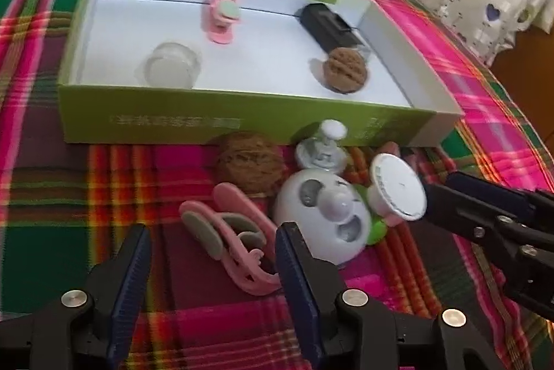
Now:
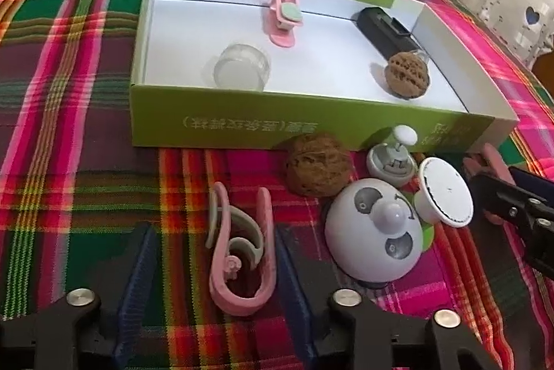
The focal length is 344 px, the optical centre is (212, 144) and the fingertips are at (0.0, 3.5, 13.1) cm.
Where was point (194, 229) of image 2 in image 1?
[121, 222]
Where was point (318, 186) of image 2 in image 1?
[249, 184]
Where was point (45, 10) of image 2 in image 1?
out of view
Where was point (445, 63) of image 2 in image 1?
[390, 59]
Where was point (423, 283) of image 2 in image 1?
[355, 275]
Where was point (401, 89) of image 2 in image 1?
[339, 83]
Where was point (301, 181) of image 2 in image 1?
[233, 178]
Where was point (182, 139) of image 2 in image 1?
[112, 136]
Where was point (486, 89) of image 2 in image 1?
[430, 83]
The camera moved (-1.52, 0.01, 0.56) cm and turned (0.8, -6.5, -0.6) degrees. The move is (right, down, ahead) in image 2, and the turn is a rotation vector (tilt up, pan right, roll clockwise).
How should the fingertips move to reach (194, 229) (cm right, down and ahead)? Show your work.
In image 1: (121, 222)
Lens distortion: too large to triangulate
Depth by eye ≈ 13.1 cm
Right of the camera = (x - centre x) * depth / focal length = (194 - 212) * 13.1 / 344 = -0.7 cm
Down from the camera = (y - centre y) * depth / focal length = (229 - 144) * 13.1 / 344 = 3.2 cm
Offset = (right, down, depth) - fingertips = (-0.7, 3.2, 13.1) - (0.0, 3.5, 13.1) = (-0.7, -0.3, 0.0) cm
Would the fingertips close on that exact spot? yes
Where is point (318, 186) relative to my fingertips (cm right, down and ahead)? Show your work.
In image 1: (249, 184)
Lens distortion: too large to triangulate
Depth by eye ≈ 13.6 cm
Right of the camera = (x - centre x) * depth / focal length = (318 - 212) * 13.6 / 344 = 4.2 cm
Down from the camera = (y - centre y) * depth / focal length = (186 - 144) * 13.6 / 344 = 1.7 cm
Offset = (right, down, depth) - fingertips = (4.2, 1.7, 13.6) - (0.0, 3.5, 13.1) = (4.2, -1.8, 0.5) cm
Would the fingertips close on that exact spot? maybe
